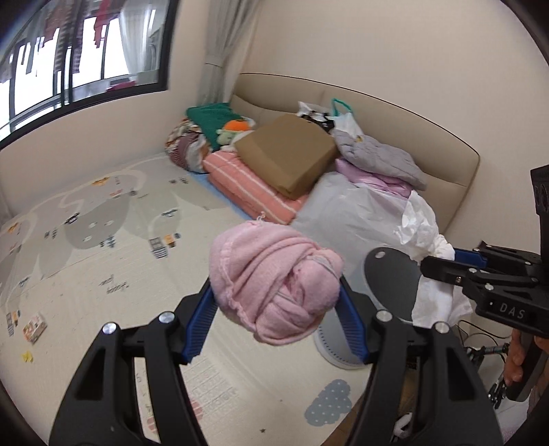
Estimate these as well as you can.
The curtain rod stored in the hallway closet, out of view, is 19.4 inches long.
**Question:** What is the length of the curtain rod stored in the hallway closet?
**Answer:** The curtain rod is 19.4 inches long.

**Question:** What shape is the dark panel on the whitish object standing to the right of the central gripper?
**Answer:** Round or oval

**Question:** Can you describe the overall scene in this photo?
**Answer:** A black gripper holds a bundled piece of fabric above a pale, patterned floor mat in a room. Bedding, cushions and other soft items are piled against a padded beige panel, and laundry hangs near a window on the left. Another black gripper, with a hand near it, is visible on the right holding something white.

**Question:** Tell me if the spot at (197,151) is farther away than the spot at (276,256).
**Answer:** yes

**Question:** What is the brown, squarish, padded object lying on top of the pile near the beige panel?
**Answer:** It looks like a cushion.

